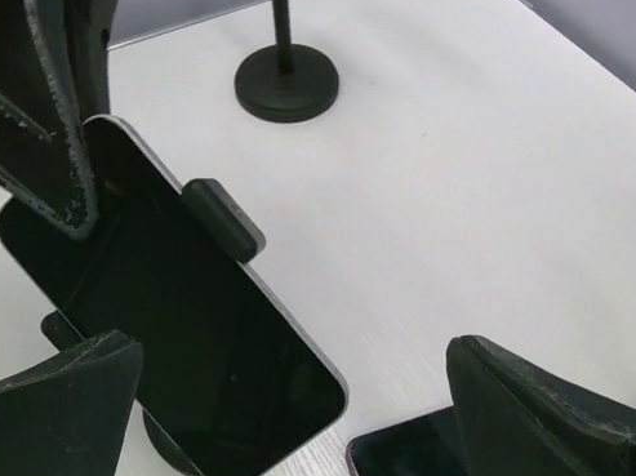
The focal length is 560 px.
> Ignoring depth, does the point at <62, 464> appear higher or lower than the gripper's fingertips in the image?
Lower.
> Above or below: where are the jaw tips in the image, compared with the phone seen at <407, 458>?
Above.
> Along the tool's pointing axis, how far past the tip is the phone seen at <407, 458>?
Roughly 7.1 centimeters.
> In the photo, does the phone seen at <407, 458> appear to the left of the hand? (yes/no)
No.
